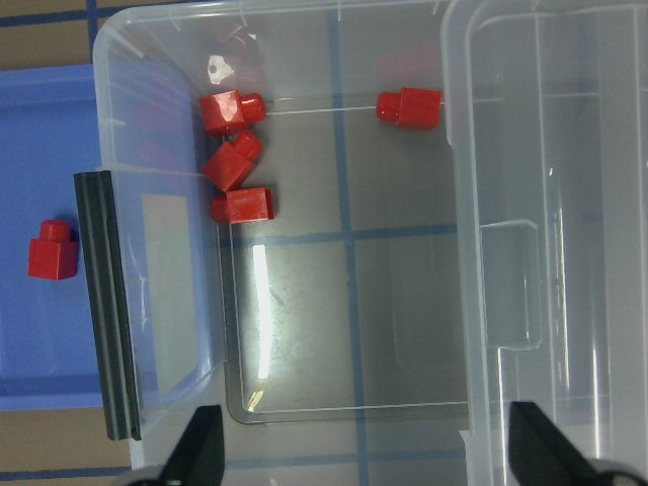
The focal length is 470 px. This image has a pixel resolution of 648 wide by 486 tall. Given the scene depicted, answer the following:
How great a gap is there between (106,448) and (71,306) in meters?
0.16

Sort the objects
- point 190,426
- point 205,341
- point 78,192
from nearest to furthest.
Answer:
point 190,426, point 78,192, point 205,341

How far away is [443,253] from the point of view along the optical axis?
47.8 cm

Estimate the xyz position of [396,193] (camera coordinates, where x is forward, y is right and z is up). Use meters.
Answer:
(0.473, 0.070, 0.051)

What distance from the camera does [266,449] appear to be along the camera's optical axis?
49.7 cm

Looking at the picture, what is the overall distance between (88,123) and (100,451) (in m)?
0.34

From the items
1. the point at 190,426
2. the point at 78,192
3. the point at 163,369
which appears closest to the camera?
the point at 190,426

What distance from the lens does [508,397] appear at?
45.0 cm

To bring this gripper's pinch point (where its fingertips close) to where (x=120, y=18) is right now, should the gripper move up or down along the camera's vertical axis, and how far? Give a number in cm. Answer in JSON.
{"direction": "up", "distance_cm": 20.2}

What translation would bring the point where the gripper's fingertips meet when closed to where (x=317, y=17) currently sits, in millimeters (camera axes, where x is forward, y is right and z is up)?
(148, -19, 207)

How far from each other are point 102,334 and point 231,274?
189 millimetres

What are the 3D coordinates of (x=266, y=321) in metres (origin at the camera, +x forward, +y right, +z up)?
(0.486, -0.062, -0.079)

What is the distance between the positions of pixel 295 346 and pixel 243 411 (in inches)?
3.49

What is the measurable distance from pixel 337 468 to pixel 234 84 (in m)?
0.40

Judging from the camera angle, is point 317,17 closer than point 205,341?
Yes

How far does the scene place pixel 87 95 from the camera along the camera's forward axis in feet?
1.53

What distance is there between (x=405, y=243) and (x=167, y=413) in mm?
268

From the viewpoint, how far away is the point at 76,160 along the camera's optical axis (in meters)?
0.48

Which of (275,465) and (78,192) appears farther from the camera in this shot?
(275,465)

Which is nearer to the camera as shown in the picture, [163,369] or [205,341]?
[163,369]

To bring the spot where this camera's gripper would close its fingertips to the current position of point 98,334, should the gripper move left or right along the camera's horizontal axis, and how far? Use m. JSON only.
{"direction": "left", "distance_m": 0.159}

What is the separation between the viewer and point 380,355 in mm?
487

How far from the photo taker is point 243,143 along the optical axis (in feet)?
1.44

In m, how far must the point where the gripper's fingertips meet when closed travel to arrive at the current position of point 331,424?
0.36

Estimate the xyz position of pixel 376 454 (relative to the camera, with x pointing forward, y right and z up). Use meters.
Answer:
(0.496, 0.052, -0.221)

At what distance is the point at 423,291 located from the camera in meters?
0.48

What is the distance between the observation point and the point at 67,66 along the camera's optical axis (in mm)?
453
